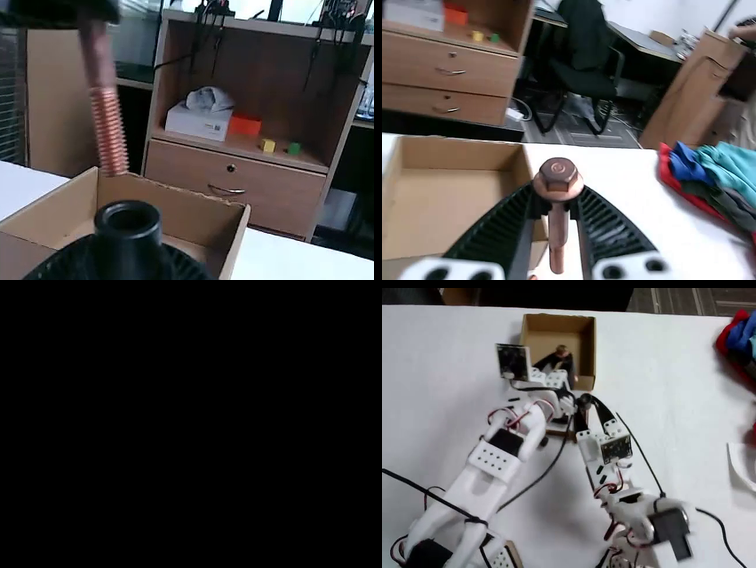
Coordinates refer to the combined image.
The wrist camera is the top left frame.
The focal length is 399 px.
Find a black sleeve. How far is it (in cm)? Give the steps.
Location: (130, 249)
Opposite edges: (98, 267), (161, 262)
Size in pixels = √((161 - 98)² + (267 - 262)²) = 63 px
Actual size ≈ 2.0 cm
Distance from the camera = focal length × actual size / size in pixels = 399 × 2.0 / 63 = 12.7 cm
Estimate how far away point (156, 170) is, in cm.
122.8
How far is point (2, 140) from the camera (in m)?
1.228
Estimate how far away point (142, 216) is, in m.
0.130
